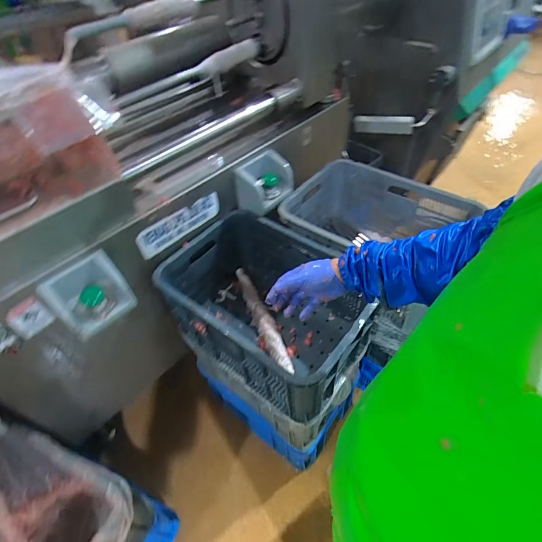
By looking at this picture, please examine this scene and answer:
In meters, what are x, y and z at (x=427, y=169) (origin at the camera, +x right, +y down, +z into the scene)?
(0.854, -0.550, 1.846)

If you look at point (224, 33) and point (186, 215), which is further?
point (224, 33)

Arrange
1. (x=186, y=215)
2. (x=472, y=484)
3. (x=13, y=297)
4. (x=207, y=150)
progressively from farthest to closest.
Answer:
(x=207, y=150)
(x=186, y=215)
(x=13, y=297)
(x=472, y=484)

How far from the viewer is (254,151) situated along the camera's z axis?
1006 millimetres

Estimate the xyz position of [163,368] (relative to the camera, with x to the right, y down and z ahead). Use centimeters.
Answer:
(-37.8, 34.5, 119.3)

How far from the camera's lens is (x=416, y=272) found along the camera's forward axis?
48.6cm

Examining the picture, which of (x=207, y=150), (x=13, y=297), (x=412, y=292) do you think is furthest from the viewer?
(x=207, y=150)

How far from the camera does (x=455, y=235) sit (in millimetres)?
457

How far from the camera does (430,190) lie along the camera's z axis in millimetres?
1056

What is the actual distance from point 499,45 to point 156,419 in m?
2.146

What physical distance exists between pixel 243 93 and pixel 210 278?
0.732 meters

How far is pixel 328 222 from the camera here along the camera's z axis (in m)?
1.291

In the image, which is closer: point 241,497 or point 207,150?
point 207,150

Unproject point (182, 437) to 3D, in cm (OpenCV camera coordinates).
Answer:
(-35.5, 66.9, 136.2)

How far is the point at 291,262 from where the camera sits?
105.1 cm

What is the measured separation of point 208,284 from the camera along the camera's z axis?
1.079 m

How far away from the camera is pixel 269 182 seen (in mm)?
1006

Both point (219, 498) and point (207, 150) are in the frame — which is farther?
point (219, 498)

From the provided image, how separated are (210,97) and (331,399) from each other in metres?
1.083

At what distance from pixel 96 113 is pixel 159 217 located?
0.266 m

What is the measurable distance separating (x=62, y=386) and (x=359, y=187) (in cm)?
114.3

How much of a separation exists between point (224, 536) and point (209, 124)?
128.7cm

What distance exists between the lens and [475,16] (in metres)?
1.262
